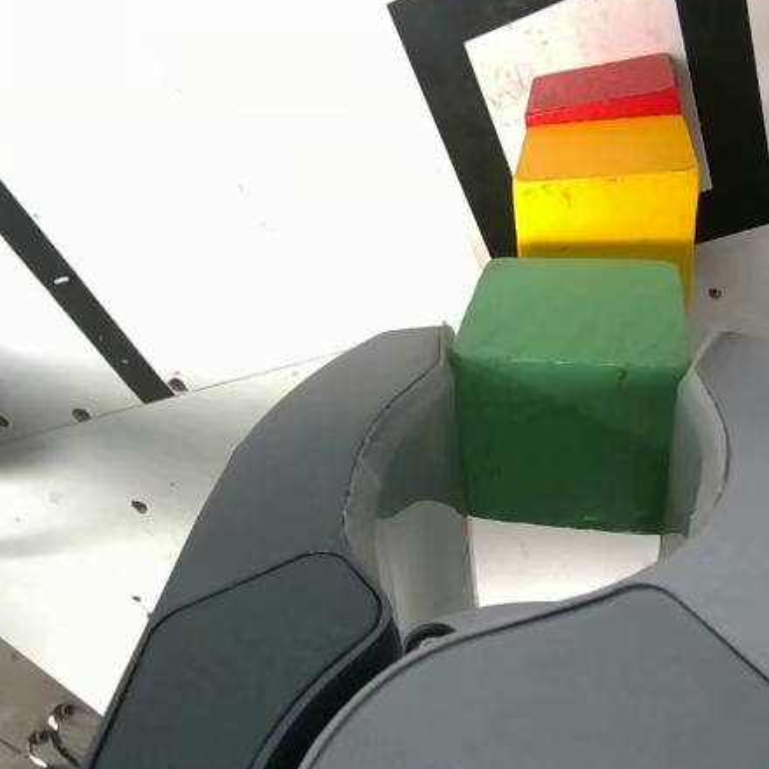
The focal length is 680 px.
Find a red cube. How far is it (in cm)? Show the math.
Pixel: (603, 91)
Opposite edges: (528, 95), (678, 83)
Apparent size = sqrt((678 - 528)**2 + (95 - 83)**2) = 150 px
Real size ~ 4.2 cm
Depth = focal length * real size / apparent size = 680 * 4.2 / 150 = 19.0 cm
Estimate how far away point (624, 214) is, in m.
0.151
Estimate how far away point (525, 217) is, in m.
0.157
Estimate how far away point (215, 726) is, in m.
0.061
